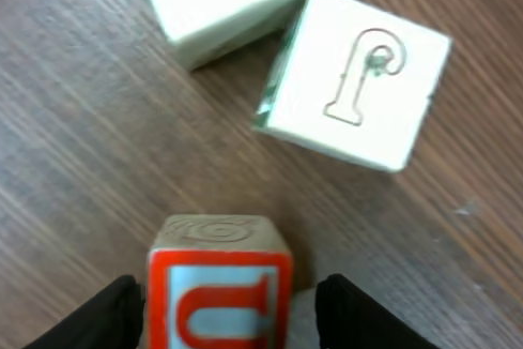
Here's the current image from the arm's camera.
You point straight at the pale wooden cube near (217, 11) after moving 0.1 inches to the left and 2.8 inches up.
The gap between the jaw tips and the numbered block near (219, 262) is about 1.1 inches.
